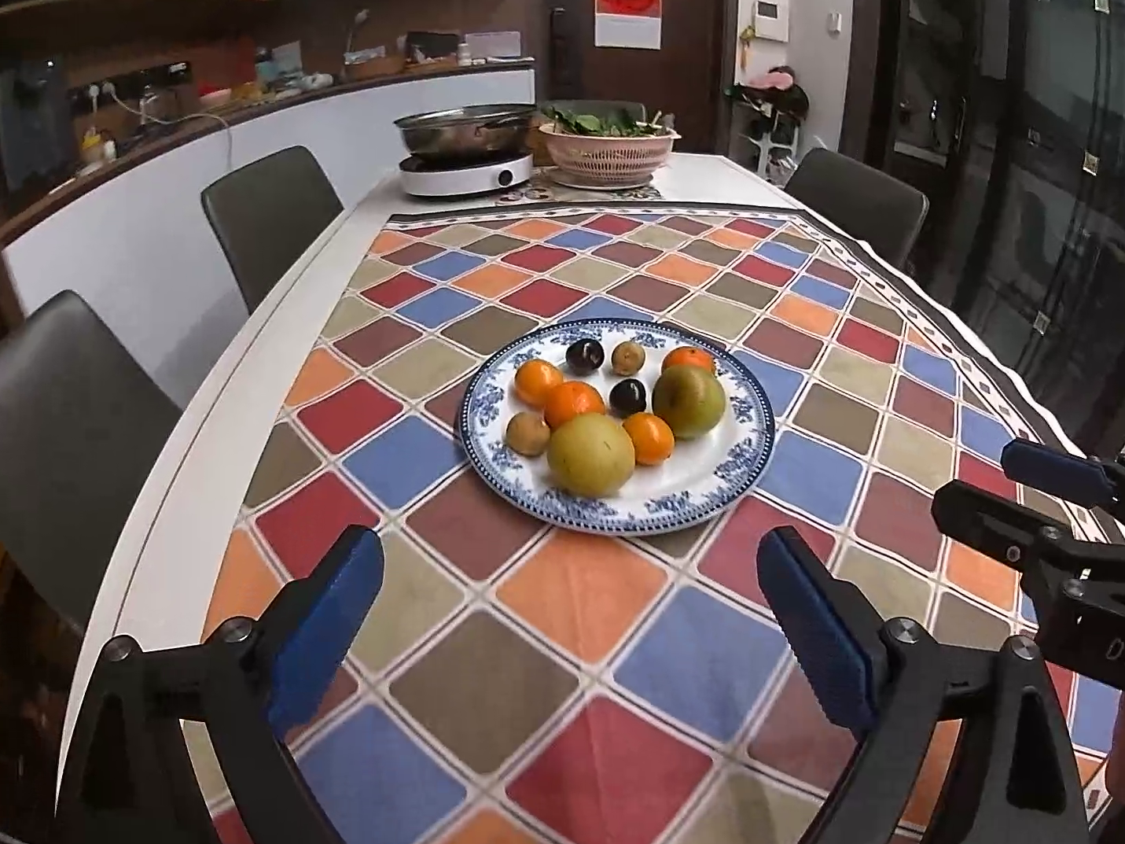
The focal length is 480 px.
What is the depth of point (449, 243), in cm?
61.2
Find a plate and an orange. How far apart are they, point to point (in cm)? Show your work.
Plate: pixel (708, 470), depth ≈ 29.2 cm
Orange: pixel (652, 434), depth ≈ 29.1 cm
Offset in the image plane ≈ 4.4 cm
Depth offset = 29.2 - 29.1 = 0.1 cm
Distance = sqrt(offset in the image plane^2 + depth offset^2) = sqrt(4.4^2 + 0.1^2) = 4.4 cm
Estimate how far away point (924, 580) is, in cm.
22.3
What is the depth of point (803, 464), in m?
0.303
